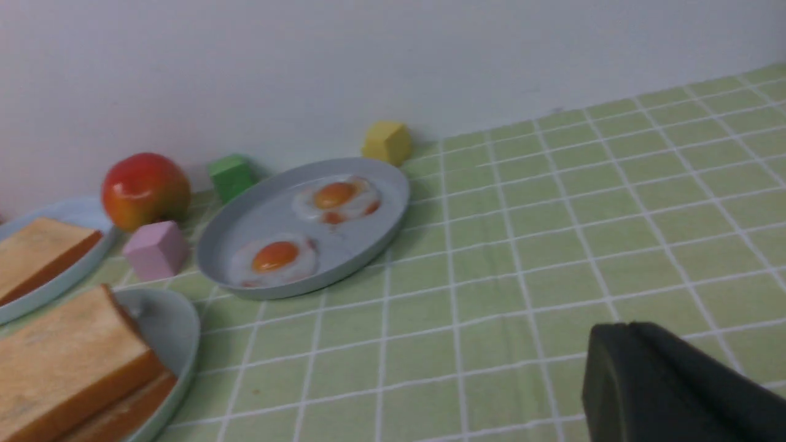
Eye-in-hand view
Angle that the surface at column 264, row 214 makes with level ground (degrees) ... 3
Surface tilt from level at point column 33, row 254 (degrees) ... 1
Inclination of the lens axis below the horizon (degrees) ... 33
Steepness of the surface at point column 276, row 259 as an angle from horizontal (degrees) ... 10
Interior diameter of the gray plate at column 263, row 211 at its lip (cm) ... 18.1
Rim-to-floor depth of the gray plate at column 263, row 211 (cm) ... 1.7
